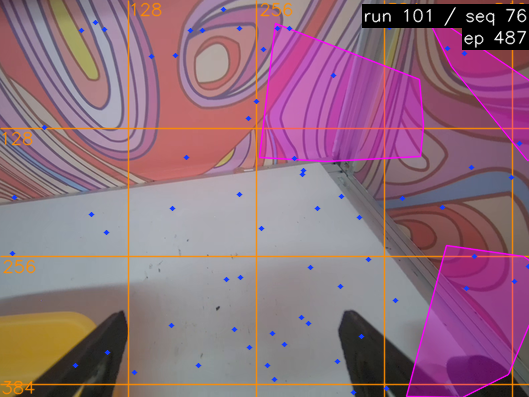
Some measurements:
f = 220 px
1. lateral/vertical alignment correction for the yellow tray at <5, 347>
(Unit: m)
0.211 left, 0.117 down
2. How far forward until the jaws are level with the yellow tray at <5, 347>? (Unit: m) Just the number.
0.060
